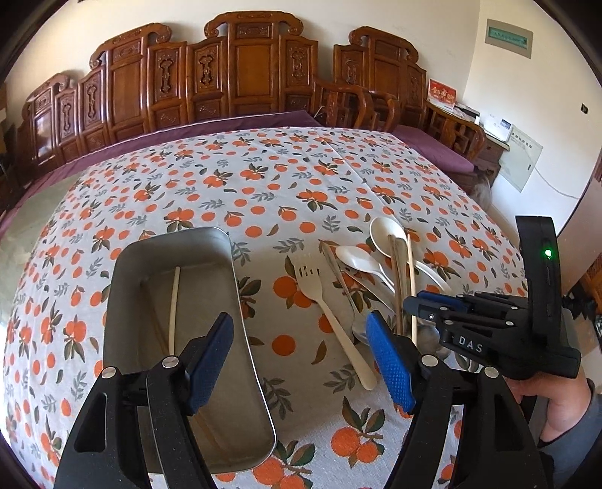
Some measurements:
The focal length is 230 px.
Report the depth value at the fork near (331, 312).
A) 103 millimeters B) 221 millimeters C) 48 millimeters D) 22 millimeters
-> B) 221 millimeters
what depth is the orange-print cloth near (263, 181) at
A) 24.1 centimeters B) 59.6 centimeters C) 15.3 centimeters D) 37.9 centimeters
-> D) 37.9 centimeters
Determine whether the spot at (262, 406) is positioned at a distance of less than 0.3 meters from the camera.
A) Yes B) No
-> A) Yes
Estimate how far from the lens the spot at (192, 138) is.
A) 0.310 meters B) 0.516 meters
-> B) 0.516 meters
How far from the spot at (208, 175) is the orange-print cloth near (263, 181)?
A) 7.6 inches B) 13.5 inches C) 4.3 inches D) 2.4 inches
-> C) 4.3 inches
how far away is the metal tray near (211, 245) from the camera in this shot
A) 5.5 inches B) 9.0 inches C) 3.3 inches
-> B) 9.0 inches
